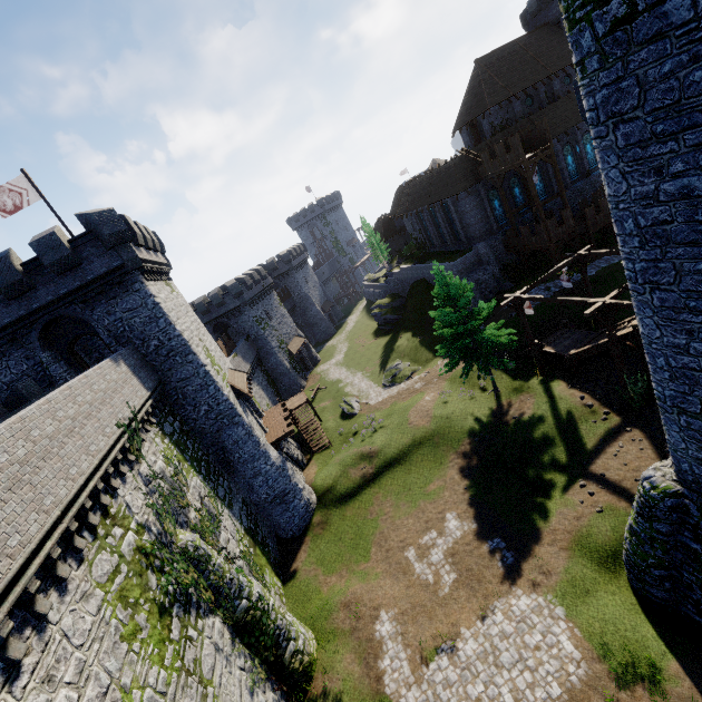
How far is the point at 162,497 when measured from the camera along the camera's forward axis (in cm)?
1509

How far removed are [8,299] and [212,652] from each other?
1894 centimetres

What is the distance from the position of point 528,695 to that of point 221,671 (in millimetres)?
10482

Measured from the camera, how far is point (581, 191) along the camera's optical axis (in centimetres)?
4122

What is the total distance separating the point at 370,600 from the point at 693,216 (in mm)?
19529

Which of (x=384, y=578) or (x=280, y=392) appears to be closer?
(x=384, y=578)

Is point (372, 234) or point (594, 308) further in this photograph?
point (372, 234)

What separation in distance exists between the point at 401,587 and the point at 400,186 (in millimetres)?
55046

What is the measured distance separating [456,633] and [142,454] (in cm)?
1510

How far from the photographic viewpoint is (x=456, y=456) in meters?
24.1

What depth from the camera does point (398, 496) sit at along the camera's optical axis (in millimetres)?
24070

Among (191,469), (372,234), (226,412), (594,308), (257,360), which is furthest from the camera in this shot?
(372,234)

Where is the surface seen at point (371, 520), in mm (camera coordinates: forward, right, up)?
(23347, 1350, -11142)

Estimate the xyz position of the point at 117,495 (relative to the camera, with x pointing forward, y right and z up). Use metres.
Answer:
(12.57, -8.20, -5.07)

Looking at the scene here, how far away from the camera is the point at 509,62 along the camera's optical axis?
4124 centimetres

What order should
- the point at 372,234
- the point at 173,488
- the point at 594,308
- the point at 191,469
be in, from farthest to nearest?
the point at 372,234 → the point at 191,469 → the point at 594,308 → the point at 173,488

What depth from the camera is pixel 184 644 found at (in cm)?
1132

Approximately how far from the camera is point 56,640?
7.89 m

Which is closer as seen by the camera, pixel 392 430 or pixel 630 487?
pixel 630 487

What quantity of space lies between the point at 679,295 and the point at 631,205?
2.21 metres

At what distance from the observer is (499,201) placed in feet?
128

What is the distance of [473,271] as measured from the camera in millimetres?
38734

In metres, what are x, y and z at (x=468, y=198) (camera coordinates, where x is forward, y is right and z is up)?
(37.90, 12.52, 16.18)
